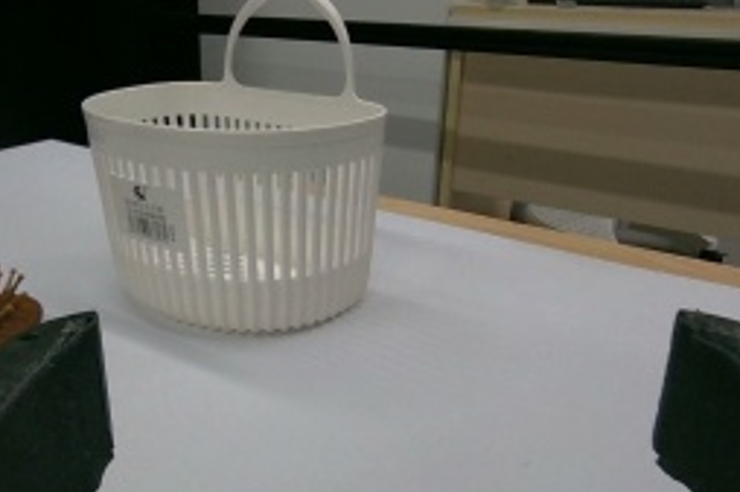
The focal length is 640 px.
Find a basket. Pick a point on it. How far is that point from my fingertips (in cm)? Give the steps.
Where the fingertips would meet: pixel (377, 336), depth ≈ 11.2 cm
Basket: pixel (237, 167), depth ≈ 26.8 cm
Forward = object depth − fingertip depth = 26.8 − 11.2 = 15.6 cm
Right of the fingertips ≈ -4.7 cm
Down from the fingertips ≈ -6.2 cm
Distance = √(forward² + right² + down²) = √(15.6² + (-4.7)² + (-6.2)²) = 17.4 cm
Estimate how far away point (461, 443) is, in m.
0.237
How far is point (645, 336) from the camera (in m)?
0.315
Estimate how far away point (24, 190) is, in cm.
52.4
